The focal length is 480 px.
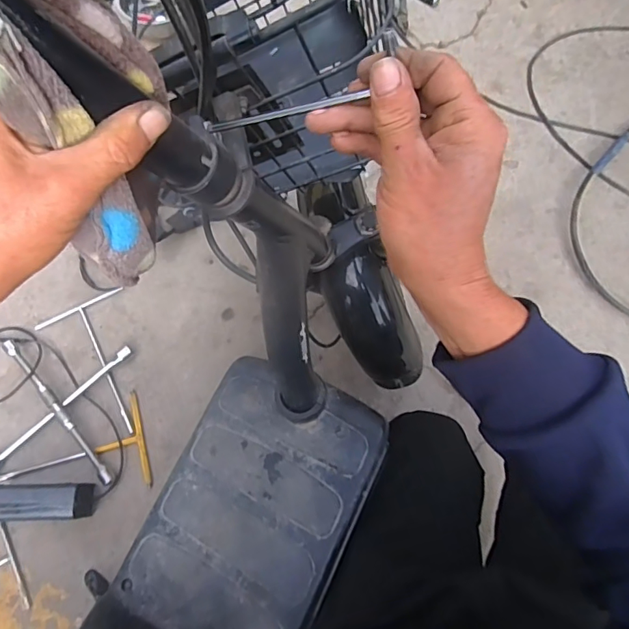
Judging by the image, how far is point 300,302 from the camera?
496mm

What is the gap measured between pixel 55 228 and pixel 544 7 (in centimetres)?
146.0

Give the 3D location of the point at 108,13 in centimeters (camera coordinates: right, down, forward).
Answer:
(-9.7, -14.0, 20.3)

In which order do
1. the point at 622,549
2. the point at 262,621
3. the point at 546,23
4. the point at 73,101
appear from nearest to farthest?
the point at 73,101
the point at 622,549
the point at 262,621
the point at 546,23

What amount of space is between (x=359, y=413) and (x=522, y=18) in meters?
1.155

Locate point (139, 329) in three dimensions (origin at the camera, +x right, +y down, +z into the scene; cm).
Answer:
(-37.1, 2.8, 95.5)

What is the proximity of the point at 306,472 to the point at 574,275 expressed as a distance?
74.3cm

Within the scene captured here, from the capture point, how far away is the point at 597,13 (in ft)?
4.067

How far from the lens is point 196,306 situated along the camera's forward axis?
98.1 cm

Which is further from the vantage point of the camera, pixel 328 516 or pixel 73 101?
pixel 328 516

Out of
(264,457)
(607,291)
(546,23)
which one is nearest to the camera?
(264,457)

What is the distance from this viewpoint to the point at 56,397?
2.882 feet

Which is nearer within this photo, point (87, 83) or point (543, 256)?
point (87, 83)

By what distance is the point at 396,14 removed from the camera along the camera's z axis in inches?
47.84

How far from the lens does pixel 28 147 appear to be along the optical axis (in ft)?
0.630

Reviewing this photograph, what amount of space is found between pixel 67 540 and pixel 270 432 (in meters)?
0.470

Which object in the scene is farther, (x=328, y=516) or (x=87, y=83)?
(x=328, y=516)

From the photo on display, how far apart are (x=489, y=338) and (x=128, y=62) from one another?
24.0cm

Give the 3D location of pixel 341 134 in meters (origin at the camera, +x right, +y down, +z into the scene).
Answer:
(0.014, -0.108, 0.278)

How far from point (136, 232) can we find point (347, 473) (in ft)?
1.573

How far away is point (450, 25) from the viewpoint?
1.227m

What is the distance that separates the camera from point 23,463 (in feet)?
2.793

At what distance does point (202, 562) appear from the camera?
61.0 centimetres
